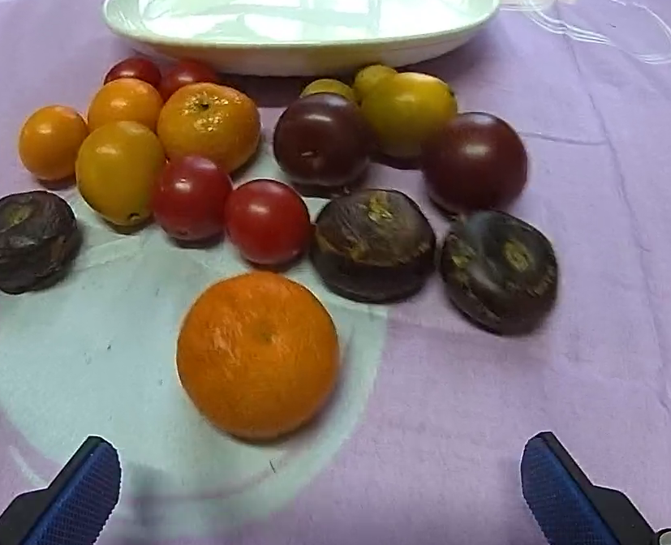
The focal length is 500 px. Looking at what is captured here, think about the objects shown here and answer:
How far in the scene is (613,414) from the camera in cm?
13.8

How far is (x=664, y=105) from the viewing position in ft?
0.84

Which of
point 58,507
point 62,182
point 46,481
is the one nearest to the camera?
point 58,507

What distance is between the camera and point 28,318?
0.16m

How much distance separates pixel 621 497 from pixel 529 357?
0.08 m

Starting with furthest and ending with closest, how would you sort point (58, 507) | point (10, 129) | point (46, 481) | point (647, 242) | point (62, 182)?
point (10, 129), point (62, 182), point (647, 242), point (46, 481), point (58, 507)

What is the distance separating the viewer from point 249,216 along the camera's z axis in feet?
0.53

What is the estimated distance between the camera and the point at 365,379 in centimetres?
14.8

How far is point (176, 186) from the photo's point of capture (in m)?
0.17

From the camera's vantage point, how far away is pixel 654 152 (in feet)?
0.74

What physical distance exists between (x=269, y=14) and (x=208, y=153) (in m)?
0.17

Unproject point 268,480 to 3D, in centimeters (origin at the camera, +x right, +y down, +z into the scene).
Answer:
(-1.8, 5.7, 12.7)

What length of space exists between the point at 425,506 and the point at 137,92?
195 mm

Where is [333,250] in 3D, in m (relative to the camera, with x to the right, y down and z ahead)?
(0.000, -0.007, 0.156)

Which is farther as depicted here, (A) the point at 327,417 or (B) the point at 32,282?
(B) the point at 32,282

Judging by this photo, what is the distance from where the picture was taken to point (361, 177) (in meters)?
0.20

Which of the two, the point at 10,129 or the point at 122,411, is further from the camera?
the point at 10,129

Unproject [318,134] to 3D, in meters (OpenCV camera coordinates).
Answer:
(-0.006, -0.051, 0.179)

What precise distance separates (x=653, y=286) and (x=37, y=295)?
0.24m

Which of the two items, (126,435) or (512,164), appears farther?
(512,164)

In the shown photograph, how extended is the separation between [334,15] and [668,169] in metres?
0.23

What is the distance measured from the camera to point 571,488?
84mm

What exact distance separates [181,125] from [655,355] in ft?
0.65
